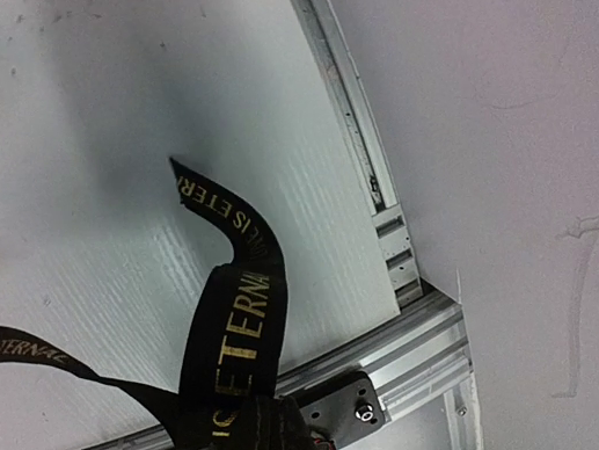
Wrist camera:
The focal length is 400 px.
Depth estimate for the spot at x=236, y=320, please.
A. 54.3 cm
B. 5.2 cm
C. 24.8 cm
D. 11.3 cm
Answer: D.
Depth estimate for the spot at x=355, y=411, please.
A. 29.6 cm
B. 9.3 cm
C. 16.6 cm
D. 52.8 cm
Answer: A.
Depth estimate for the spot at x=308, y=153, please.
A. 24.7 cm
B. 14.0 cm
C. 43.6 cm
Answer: A.
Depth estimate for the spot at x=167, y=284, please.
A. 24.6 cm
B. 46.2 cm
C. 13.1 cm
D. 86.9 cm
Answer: A.
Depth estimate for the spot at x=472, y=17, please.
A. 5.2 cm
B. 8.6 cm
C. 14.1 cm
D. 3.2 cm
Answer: C.
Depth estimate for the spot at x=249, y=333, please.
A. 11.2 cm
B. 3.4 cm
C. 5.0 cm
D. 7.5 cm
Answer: A.
